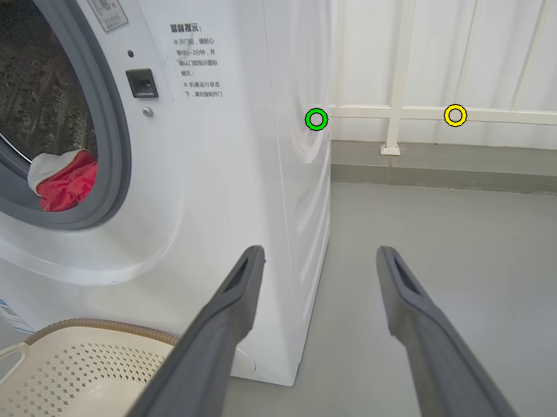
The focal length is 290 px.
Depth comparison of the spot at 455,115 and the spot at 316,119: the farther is the spot at 455,115.
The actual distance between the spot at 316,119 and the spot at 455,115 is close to 81 cm.
